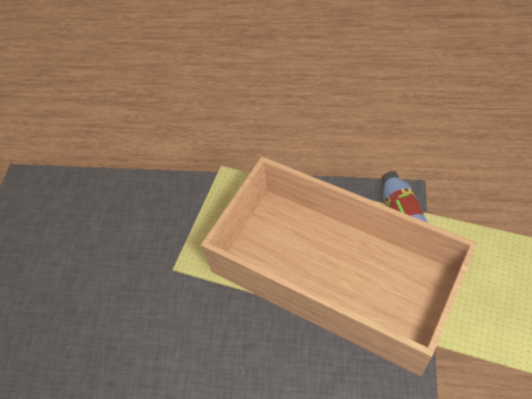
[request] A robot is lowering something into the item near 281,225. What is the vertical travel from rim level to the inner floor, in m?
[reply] 0.090 meters.
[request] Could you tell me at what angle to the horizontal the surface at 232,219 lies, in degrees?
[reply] 90 deg.
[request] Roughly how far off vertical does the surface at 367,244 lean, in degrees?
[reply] 90 deg.
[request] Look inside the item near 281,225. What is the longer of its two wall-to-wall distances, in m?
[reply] 0.356 meters.
